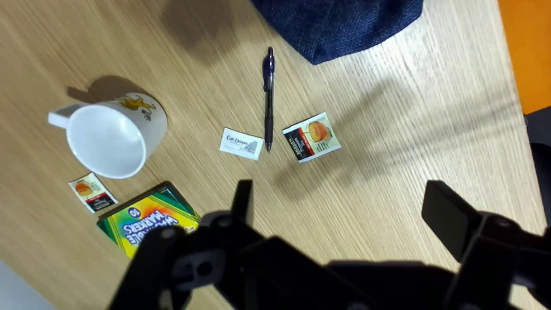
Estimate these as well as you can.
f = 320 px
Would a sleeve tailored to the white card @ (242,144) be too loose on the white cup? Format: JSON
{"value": "no"}
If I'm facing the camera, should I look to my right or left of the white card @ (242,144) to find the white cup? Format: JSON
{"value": "right"}
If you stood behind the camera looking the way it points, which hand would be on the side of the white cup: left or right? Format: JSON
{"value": "left"}
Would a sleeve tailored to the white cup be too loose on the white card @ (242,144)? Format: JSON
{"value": "yes"}
